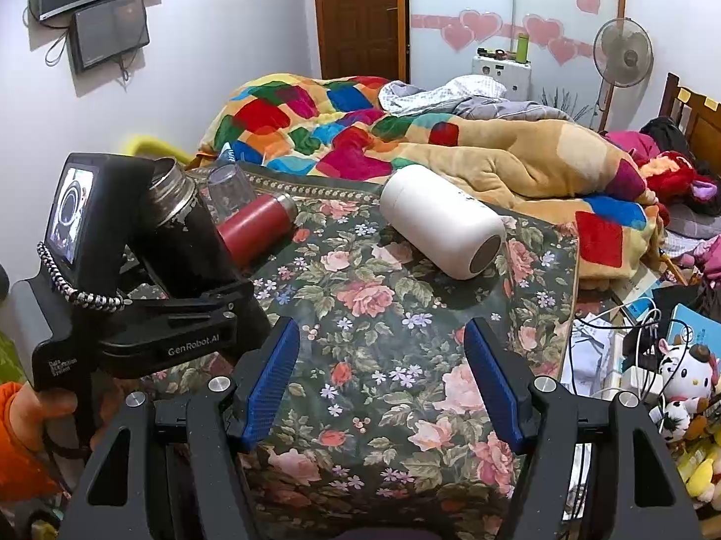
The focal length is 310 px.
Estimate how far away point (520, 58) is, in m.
1.403
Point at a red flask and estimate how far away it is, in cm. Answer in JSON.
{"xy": [254, 229], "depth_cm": 35.2}
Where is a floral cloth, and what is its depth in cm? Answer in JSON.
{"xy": [389, 316], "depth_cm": 30.9}
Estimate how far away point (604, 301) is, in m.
0.499
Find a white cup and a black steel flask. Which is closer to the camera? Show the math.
White cup: at (443, 222), depth ≈ 29.8 cm
Black steel flask: at (190, 237), depth ≈ 16.2 cm
Depths: 16.2 < 29.8
Closer: black steel flask
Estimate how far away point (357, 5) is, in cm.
207.9
